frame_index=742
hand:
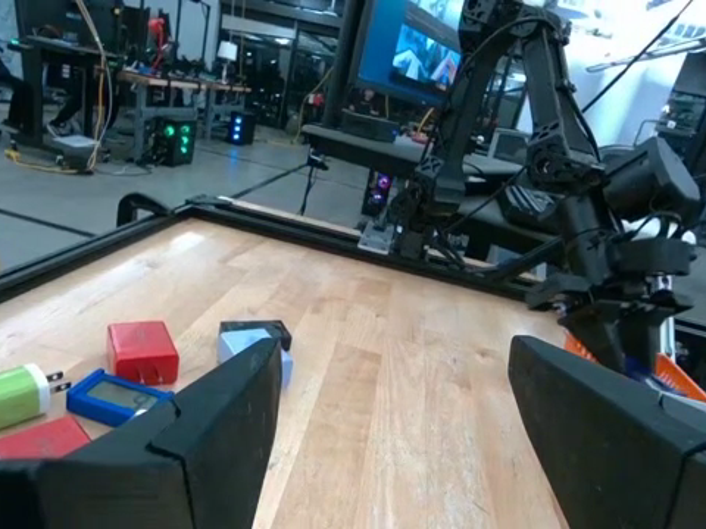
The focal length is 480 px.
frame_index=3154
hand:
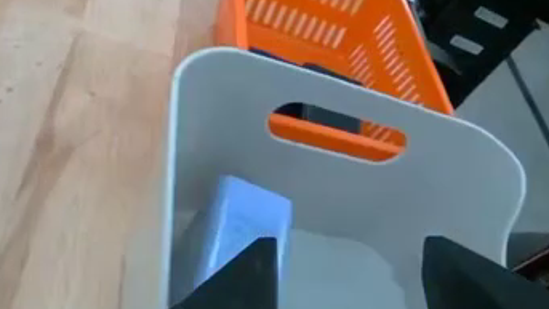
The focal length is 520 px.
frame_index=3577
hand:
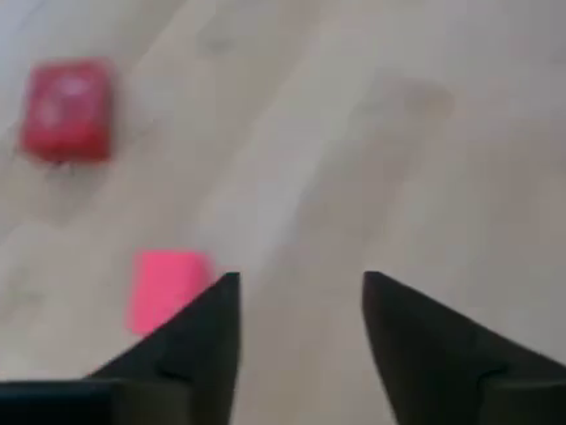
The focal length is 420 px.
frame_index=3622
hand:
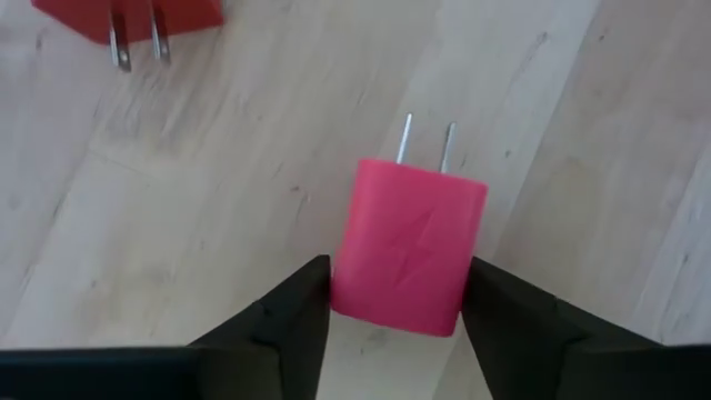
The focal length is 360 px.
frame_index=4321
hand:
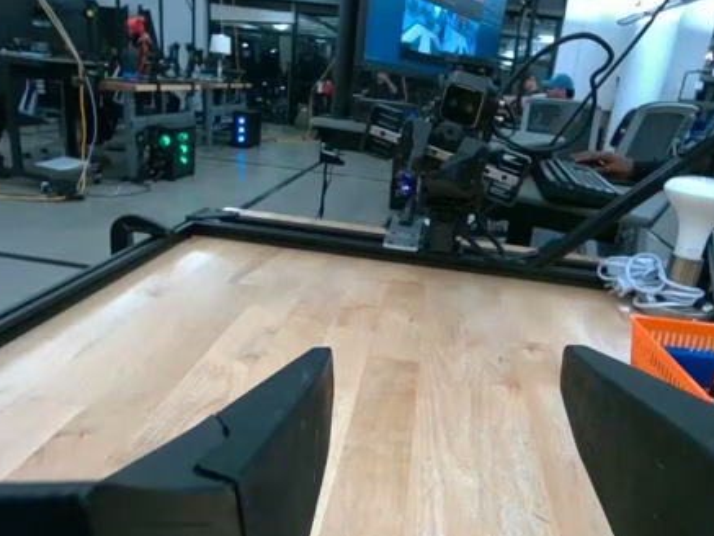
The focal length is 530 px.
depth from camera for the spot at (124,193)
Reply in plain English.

The spot at (124,193) is at a depth of 170.1 in.

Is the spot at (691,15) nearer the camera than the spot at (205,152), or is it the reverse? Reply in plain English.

Of the two, the spot at (691,15) and the spot at (205,152), the one nearest the camera is the spot at (691,15).

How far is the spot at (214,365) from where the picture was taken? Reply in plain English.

The estimated depth of the spot at (214,365) from the camera is 18.2 in.

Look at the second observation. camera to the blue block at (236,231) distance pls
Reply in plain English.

The distance from the camera to the blue block at (236,231) comes out to 6.5 in.

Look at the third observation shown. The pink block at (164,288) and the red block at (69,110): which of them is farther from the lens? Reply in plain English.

Of the pink block at (164,288) and the red block at (69,110), the one farther from the camera is the red block.

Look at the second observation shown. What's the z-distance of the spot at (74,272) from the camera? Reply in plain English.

The distance from the camera to the spot at (74,272) comes out to 7.2 in.

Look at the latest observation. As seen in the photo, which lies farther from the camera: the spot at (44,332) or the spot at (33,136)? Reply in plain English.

When the spot at (44,332) and the spot at (33,136) are compared by camera distance, the farther is the spot at (33,136).

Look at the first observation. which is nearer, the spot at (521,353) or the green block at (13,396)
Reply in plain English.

Of the spot at (521,353) and the green block at (13,396), the one in front from the camera's view is the spot at (521,353).

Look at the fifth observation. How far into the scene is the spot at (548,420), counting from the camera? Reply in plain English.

The spot at (548,420) is at a depth of 16.4 in.

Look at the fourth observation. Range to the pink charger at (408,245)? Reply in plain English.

The pink charger at (408,245) sits 3.4 in from the camera.

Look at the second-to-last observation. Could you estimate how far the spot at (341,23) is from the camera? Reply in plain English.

The image puts the spot at (341,23) at a depth of 4.6 in.

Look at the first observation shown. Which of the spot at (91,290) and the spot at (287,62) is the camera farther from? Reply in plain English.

Seen from the camera, of the spot at (91,290) and the spot at (287,62) the further one is the spot at (287,62).

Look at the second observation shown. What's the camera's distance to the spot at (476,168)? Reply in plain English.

Along the camera's viewing axis, the spot at (476,168) is 7.5 in out.

